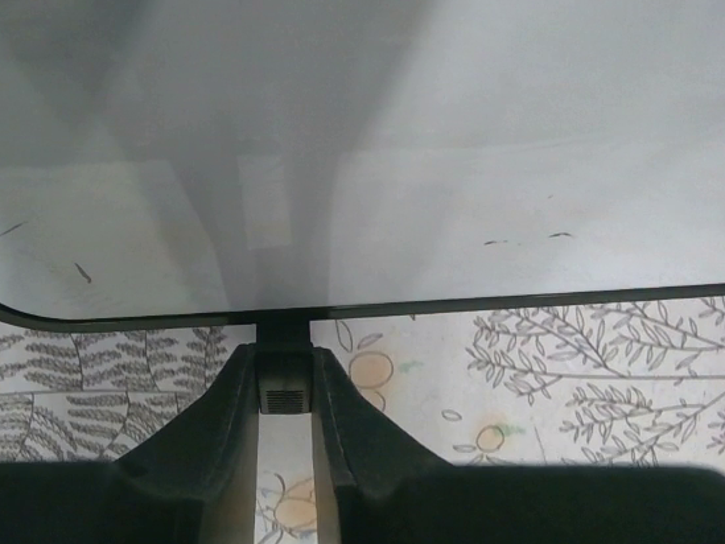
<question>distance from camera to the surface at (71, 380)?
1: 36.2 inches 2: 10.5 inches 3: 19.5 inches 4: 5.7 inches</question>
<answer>4</answer>
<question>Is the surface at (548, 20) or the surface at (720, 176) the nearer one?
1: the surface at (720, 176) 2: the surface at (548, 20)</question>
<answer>2</answer>
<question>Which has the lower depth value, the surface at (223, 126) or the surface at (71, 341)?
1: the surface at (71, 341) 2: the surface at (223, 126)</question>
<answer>2</answer>
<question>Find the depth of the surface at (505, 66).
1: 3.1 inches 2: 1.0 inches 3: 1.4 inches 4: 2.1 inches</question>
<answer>1</answer>
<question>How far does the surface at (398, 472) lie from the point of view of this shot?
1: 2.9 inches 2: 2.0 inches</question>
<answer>1</answer>
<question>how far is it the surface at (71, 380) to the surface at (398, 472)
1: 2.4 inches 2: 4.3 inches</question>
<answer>2</answer>
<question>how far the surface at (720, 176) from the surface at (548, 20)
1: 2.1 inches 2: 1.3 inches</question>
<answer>1</answer>
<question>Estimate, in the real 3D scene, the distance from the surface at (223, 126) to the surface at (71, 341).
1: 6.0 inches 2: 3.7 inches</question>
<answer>2</answer>
